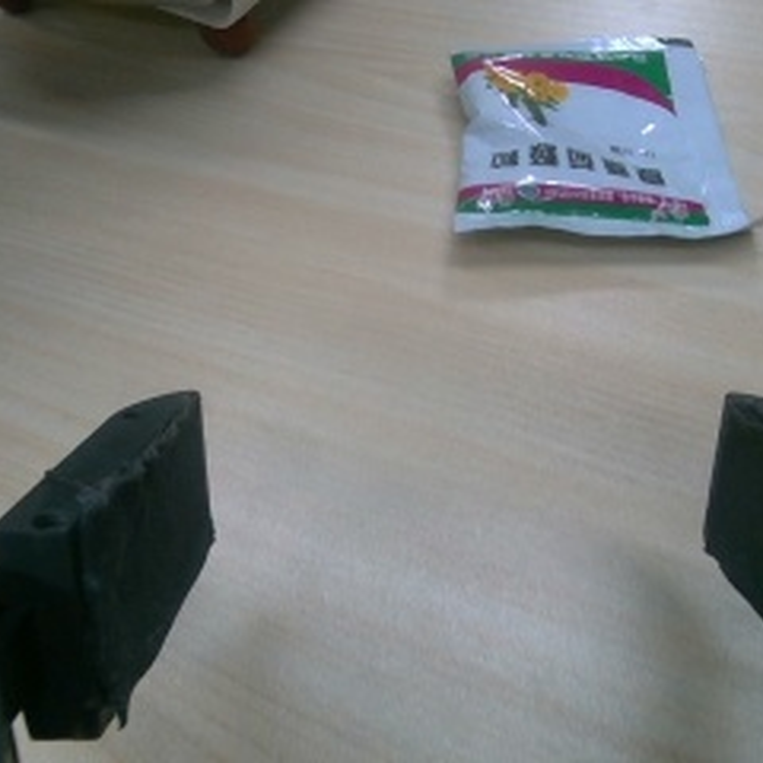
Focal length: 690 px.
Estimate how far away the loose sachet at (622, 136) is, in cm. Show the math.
Actual size ≈ 6.7 cm
Edges: (462, 136), (720, 136)
Size in pixels = 720 − 462 = 258 px
Depth = focal length × actual size ÷ size in pixels = 690 × 6.7 ÷ 258 = 17.9 cm
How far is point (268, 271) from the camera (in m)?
0.159
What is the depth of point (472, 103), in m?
0.177
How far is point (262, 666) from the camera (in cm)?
10.8
